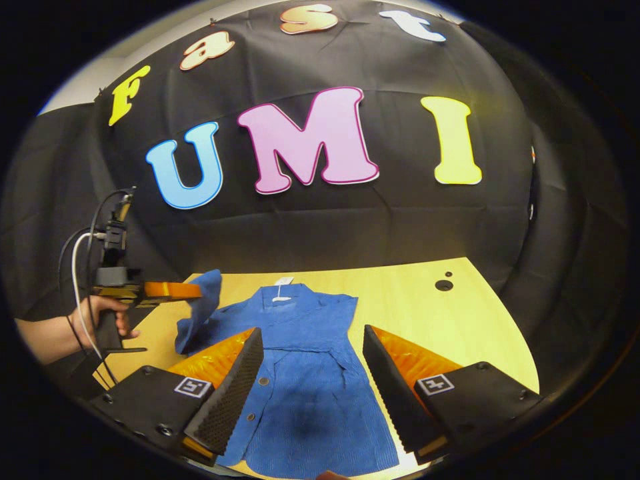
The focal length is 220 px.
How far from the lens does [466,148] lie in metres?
0.439

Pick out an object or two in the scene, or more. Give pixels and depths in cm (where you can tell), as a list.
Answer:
- blue buttoned garment (305, 373): 32.9 cm
- yellow wooden table (452, 327): 37.3 cm
- sleeve (199, 311)

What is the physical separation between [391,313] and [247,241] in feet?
1.773

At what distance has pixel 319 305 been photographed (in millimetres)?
543

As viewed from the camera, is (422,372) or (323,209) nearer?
(422,372)

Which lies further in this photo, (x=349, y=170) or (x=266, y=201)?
(x=266, y=201)

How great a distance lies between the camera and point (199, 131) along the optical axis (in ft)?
1.744

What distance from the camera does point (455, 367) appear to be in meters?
0.074

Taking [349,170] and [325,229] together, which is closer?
[349,170]

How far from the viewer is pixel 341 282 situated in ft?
2.154

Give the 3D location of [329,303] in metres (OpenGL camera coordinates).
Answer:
(0.025, -0.189, -0.547)

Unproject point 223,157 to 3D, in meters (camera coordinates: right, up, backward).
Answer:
(-0.296, 0.297, -0.574)

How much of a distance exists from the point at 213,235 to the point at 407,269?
0.702 metres

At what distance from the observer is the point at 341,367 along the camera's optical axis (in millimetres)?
336

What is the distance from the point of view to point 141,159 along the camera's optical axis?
575 mm

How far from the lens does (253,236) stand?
0.713m

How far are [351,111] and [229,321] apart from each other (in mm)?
707

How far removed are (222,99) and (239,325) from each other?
0.762 metres
